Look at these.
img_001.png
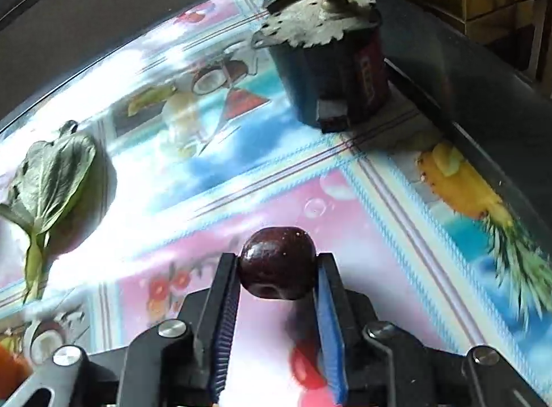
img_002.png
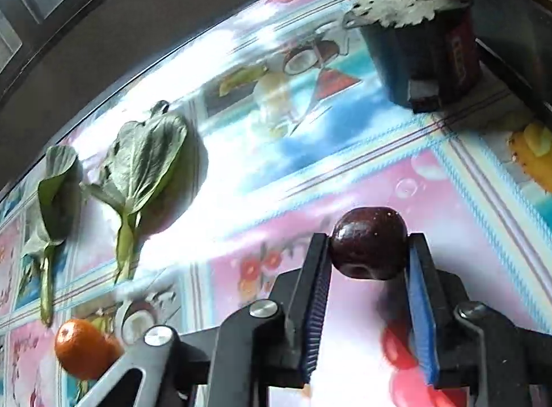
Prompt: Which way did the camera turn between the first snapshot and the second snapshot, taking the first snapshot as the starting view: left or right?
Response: left

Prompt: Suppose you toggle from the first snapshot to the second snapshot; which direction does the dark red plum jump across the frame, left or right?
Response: right

